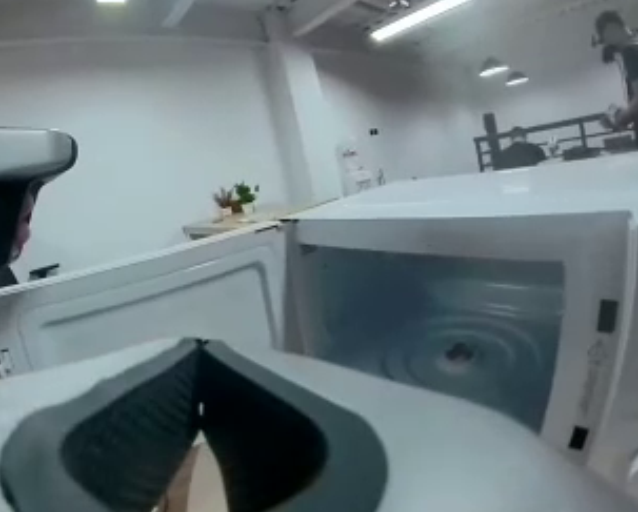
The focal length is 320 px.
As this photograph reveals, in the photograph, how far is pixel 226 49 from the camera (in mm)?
2612

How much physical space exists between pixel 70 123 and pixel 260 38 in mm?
2163

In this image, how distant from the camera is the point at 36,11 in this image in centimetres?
132.8

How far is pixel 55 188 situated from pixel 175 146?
1076 millimetres

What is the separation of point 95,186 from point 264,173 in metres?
1.639

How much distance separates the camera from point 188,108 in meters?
2.428

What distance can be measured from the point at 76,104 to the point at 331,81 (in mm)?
2917

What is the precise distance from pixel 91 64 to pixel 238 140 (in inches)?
59.94

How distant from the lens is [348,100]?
3826 mm

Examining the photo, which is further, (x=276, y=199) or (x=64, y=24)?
(x=276, y=199)

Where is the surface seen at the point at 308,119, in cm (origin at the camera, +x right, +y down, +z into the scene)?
(-5.3, -140.5, 318.5)

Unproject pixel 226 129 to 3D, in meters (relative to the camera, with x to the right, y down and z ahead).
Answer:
(-0.817, -1.173, 2.729)

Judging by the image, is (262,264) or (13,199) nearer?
(13,199)

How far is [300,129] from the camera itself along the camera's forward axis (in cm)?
311.8

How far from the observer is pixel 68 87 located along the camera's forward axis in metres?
1.678

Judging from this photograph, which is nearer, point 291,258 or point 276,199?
point 291,258

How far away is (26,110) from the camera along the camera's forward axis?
4.877 feet

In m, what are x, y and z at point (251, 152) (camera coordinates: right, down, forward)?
(-0.619, -0.996, 2.954)

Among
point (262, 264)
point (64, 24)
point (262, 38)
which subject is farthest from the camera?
point (262, 38)

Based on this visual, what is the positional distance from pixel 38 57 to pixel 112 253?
1731mm

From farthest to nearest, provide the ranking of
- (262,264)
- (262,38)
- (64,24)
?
(262,38) → (64,24) → (262,264)

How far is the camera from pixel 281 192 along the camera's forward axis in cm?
327.5

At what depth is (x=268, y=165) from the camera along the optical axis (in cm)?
311.7
